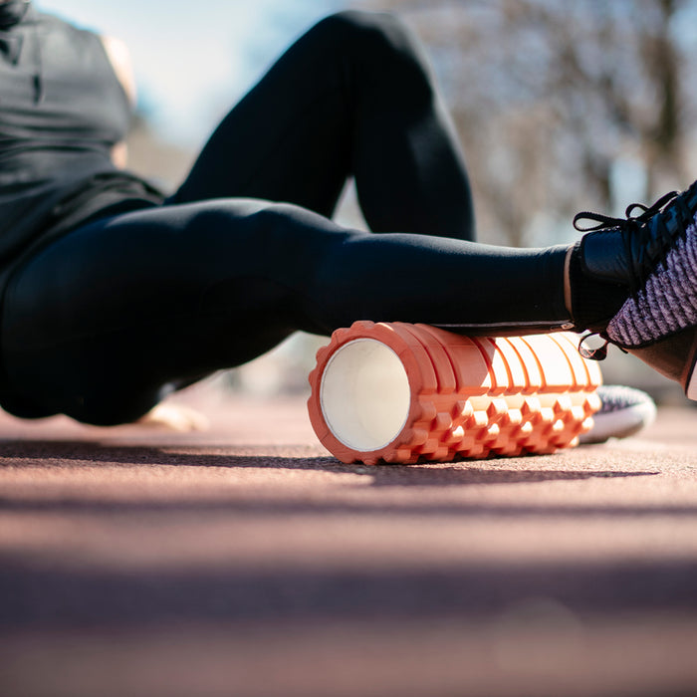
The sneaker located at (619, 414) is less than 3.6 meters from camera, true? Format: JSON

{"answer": true}

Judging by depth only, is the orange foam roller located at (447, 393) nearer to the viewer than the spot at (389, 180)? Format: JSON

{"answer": true}

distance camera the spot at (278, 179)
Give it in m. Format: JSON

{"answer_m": 1.46}

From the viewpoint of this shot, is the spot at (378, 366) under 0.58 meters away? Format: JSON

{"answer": false}

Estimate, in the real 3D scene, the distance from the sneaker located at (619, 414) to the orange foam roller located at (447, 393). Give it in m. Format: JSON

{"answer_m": 0.40}

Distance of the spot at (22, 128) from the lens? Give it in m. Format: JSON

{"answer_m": 1.44}

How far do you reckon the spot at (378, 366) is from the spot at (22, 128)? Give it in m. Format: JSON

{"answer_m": 0.53}

